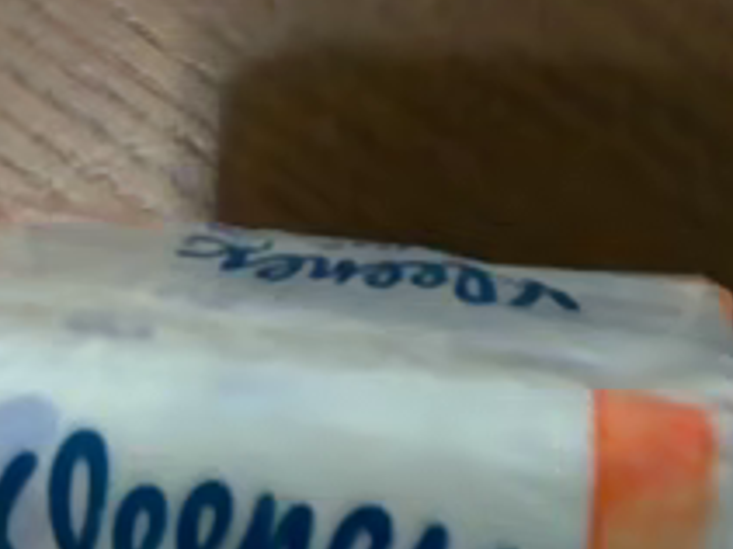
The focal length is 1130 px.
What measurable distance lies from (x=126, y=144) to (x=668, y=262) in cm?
5.2

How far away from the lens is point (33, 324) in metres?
0.06

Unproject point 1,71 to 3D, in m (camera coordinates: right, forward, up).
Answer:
(-0.035, 0.108, 0.020)

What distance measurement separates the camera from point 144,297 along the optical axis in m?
0.07

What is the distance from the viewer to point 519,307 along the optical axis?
0.234ft

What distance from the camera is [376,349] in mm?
63

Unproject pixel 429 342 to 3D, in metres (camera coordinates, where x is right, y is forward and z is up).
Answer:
(0.003, 0.064, -0.004)

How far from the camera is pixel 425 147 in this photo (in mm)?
106

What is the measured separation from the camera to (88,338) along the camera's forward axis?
0.06m

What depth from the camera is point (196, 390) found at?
0.197 feet

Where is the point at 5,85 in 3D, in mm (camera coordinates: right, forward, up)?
(-35, 108, 18)

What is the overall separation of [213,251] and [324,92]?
0.110 feet

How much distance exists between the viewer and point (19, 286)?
0.222ft

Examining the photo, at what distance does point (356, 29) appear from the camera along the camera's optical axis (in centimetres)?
10.4
